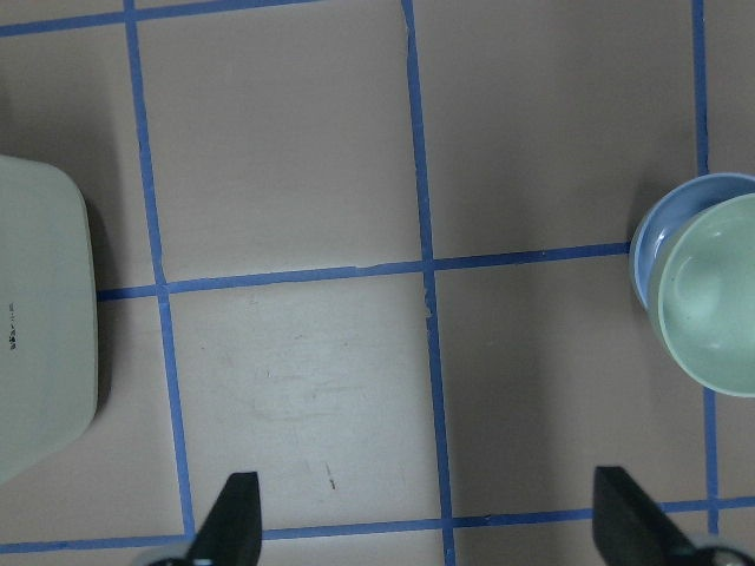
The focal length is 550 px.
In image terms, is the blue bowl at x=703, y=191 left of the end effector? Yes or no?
No
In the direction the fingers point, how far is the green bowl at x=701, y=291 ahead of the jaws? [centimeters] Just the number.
30.9
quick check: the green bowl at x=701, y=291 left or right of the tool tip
right
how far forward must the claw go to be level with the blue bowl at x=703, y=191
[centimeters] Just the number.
28.5
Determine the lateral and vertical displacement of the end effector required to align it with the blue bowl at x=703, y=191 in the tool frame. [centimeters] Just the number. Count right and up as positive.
(24.0, 10.0)
